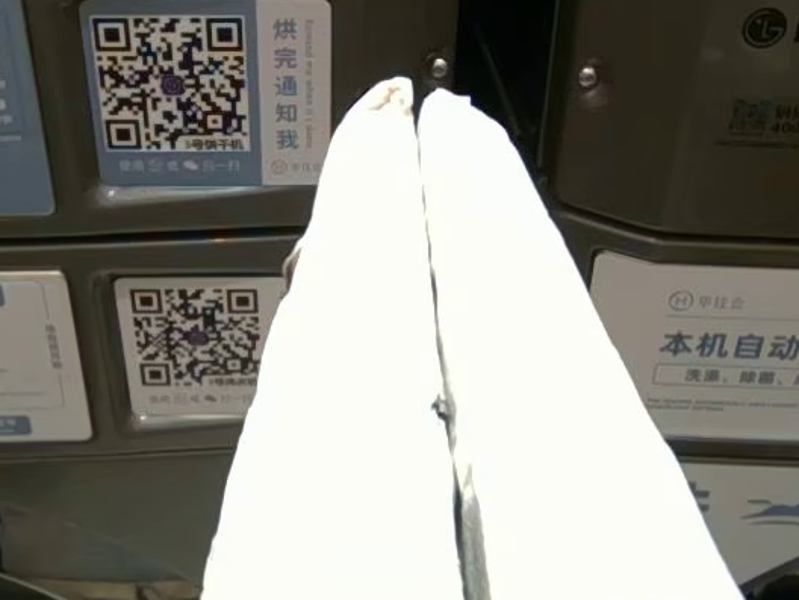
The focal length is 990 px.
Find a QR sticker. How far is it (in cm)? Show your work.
Position in the image: (173, 58)
Endpoints: (96, 83), (247, 83)
Apparent size = 247 - 96 = 151 px
Physical size ≈ 6.3 cm
Distance from the camera = focal length * physical size / apparent size = 990 * 6.3 / 151 = 41.3 cm
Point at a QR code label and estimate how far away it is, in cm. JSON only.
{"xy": [198, 315], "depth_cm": 47.7}
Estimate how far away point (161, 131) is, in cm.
42.4
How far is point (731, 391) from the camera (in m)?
0.48
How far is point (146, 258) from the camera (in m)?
0.45
